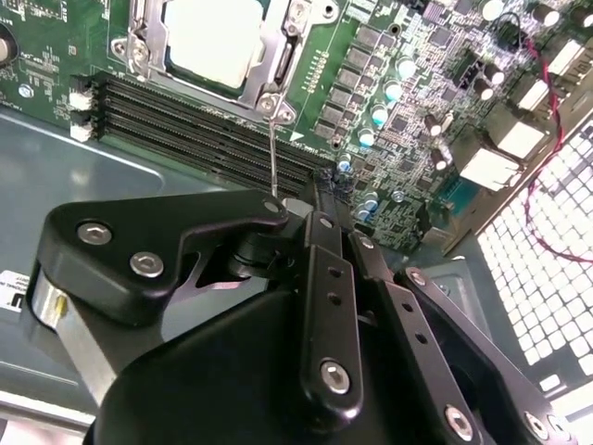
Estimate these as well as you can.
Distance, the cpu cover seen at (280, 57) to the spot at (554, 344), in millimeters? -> approx 168 mm
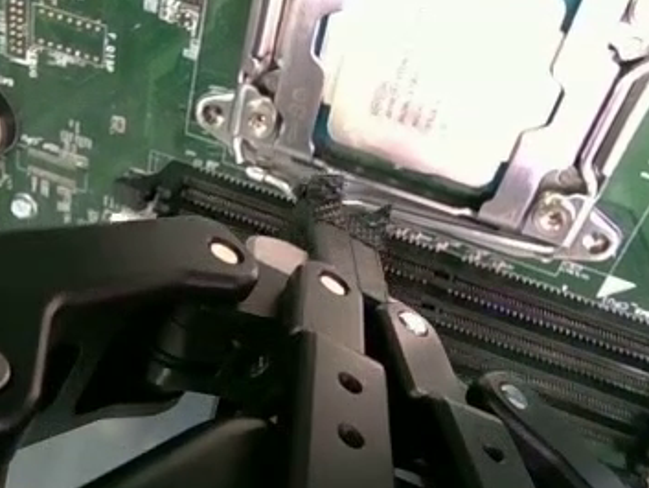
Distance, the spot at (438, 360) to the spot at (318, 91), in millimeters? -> approx 69 mm
